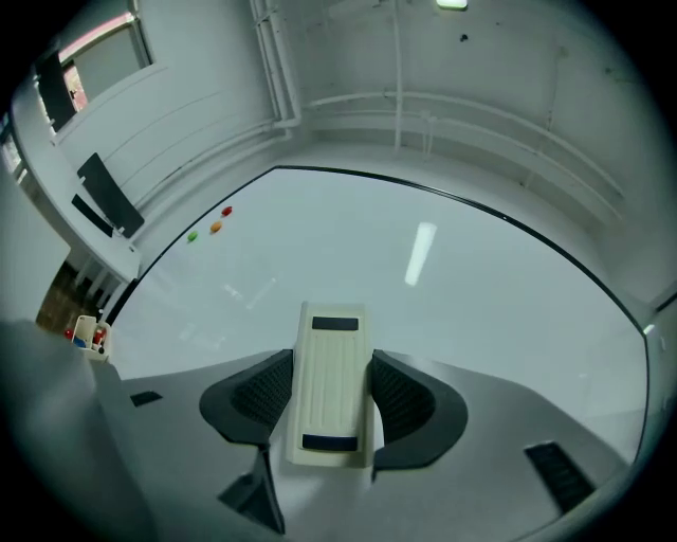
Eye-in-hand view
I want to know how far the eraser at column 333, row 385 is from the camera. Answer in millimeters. Looks like 84 mm.
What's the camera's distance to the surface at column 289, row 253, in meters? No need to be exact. 0.21 m or so.
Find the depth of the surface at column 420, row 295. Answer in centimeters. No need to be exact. 15 cm, roughly.
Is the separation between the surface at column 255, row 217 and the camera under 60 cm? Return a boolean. true
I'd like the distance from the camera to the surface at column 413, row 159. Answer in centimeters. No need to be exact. Somewhere near 124 cm.
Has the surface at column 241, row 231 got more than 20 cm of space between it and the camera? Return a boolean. true
